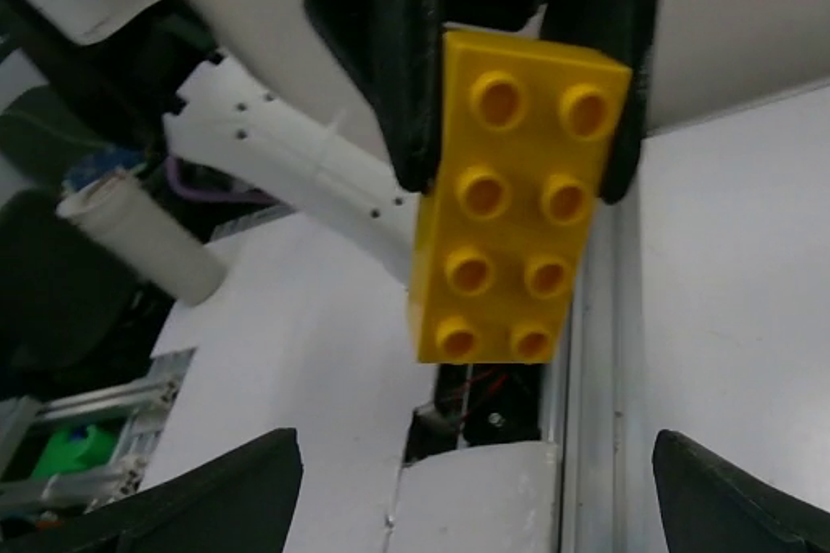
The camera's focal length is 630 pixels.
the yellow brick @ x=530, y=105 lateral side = right
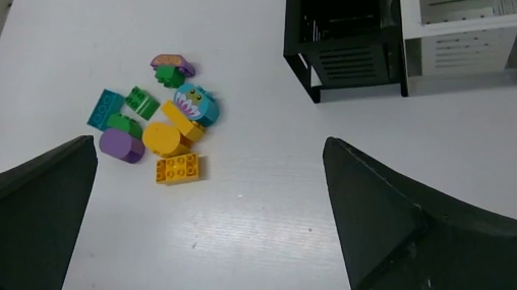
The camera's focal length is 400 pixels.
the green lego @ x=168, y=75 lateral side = left
